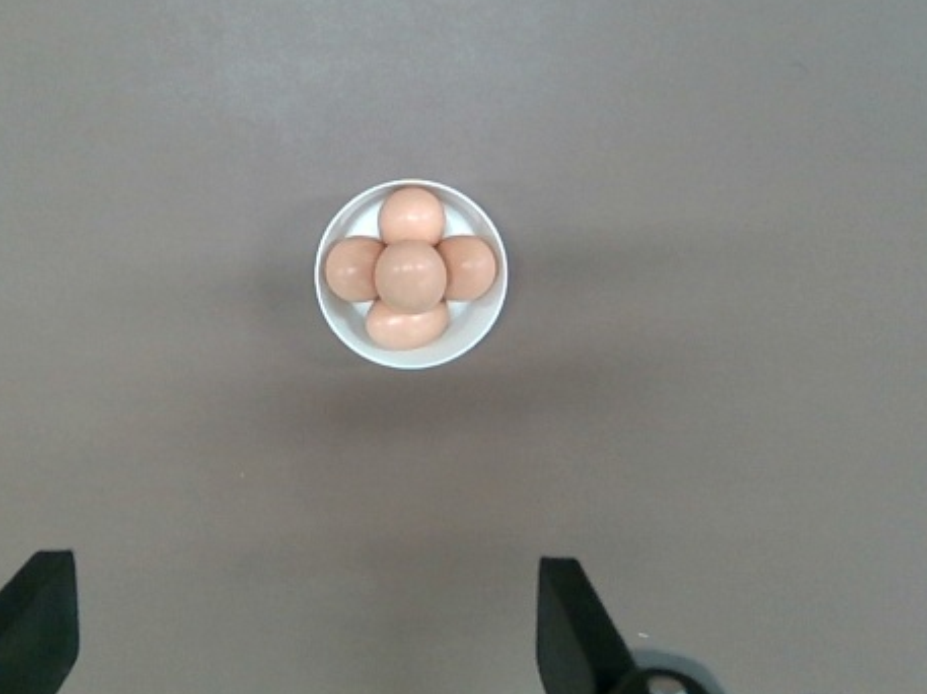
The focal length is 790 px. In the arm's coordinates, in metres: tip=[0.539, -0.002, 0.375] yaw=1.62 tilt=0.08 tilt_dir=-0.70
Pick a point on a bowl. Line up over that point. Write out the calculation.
Bowl: at (339, 319)
Where the gripper would land: (371, 291)
Offset right in the picture ≈ -0.021 m
Offset up in the picture ≈ -0.020 m
Picture right, in the arm's axes = (cos(yaw), sin(yaw)) = (cos(1.62), sin(1.62)) = (-0.049, 0.999)
Picture up, in the arm's axes = (-sin(yaw), cos(yaw)) = (-0.999, -0.049)
Move = offset right · picture right + offset up · picture up = -0.021 · (-0.049, 0.999) + (-0.020) · (-0.999, -0.049) = (0.021, -0.020) m
Goal = tip + move = (0.539, -0.002) + (0.021, -0.020) = (0.560, -0.022) m
Distance to move = √(0.021² + (-0.020)²) = 0.029 m
Lined up already (within 0.02 m)? 0.029 ≥ 0.02, so no
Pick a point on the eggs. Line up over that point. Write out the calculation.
Eggs: at (410, 272)
Where the gripper would land: (371, 291)
Offset right in the picture ≈ 0.024 m
Offset up in the picture ≈ 0.014 m
Picture right, in the arm's axes = (cos(yaw), sin(yaw)) = (cos(1.62), sin(1.62)) = (-0.049, 0.999)
Picture up, in the arm's axes = (-sin(yaw), cos(yaw)) = (-0.999, -0.049)
Move = offset right · picture right + offset up · picture up = 0.024 · (-0.049, 0.999) + 0.014 · (-0.999, -0.049) = (-0.015, 0.023) m
Goal = tip + move = (0.539, -0.002) + (-0.015, 0.023) = (0.524, 0.021) m
Distance to move = √((-0.015)² + 0.023²) = 0.027 m
Lined up already (within 0.02 m)? 0.027 ≥ 0.02, so no
